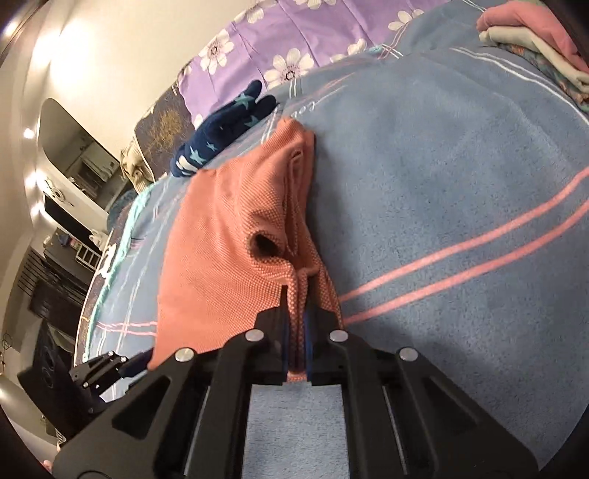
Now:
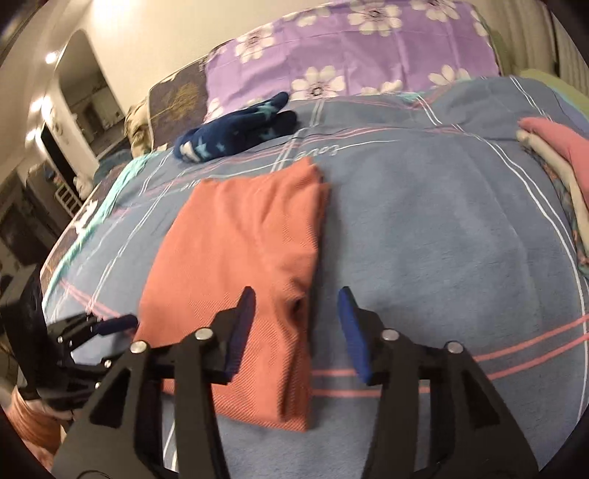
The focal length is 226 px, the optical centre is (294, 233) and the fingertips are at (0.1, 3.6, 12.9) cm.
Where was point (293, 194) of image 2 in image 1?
[280, 150]
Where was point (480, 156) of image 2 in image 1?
[447, 59]
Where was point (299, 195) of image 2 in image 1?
[286, 147]
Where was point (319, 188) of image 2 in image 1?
[302, 136]
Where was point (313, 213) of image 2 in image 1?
[301, 155]
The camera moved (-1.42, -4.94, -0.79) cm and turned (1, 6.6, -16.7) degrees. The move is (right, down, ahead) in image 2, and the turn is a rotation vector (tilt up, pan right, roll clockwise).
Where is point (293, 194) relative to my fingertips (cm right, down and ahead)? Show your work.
Same point in image 1: (280, 150)
Lens distortion: too large to triangulate
Estimated depth ~ 23.2 cm
Right of the camera = (x - centre x) * depth / focal length = (293 - 294) * 23.2 / 226 = -0.1 cm
Down from the camera = (y - centre y) * depth / focal length = (194 - 233) * 23.2 / 226 = -4.0 cm
Offset = (right, down, depth) - fingertips = (-0.1, -4.0, 23.2) - (0.1, 3.6, 12.9) = (-0.2, -7.6, 10.3) cm
Is that point where the fingertips would close? no
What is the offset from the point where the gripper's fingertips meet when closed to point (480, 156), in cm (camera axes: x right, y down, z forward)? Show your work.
Same point in image 1: (447, 59)
Lens distortion: too large to triangulate
Estimated depth ~ 18.1 cm
Right of the camera ~ 21.4 cm
Down from the camera ~ -8.9 cm
Offset = (right, down, depth) - fingertips = (21.4, -8.9, 18.1) - (0.1, 3.6, 12.9) = (21.3, -12.5, 5.2) cm
Is that point where the fingertips would close? no
